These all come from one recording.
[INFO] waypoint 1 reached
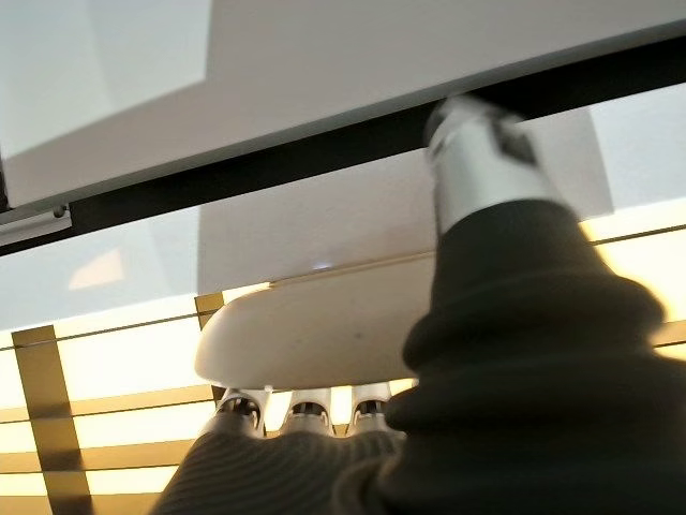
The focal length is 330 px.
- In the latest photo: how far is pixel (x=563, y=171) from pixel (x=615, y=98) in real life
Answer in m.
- About 0.036 metres, straight-line.
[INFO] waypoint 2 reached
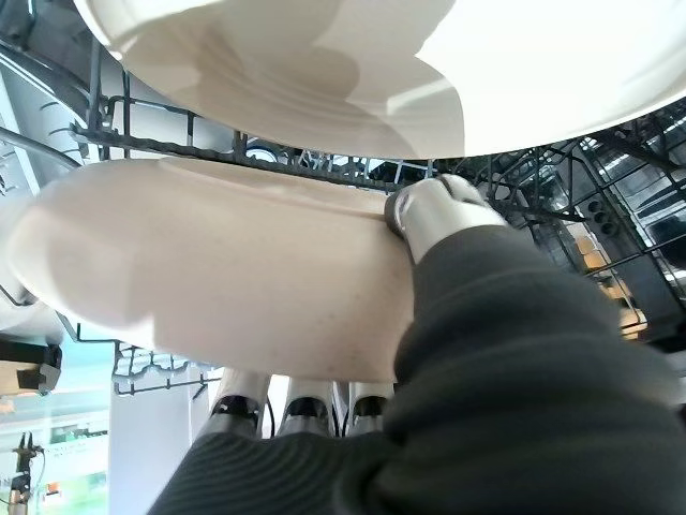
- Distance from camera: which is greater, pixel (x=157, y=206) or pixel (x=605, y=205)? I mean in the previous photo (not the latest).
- Pixel (x=157, y=206) is farther.
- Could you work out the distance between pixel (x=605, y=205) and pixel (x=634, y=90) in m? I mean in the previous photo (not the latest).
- Roughly 0.047 metres.
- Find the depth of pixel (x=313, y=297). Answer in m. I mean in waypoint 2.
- It's 0.090 metres away.
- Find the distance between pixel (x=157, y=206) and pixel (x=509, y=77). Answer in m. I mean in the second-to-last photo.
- About 0.178 metres, straight-line.
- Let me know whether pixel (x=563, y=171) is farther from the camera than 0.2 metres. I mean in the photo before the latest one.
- no
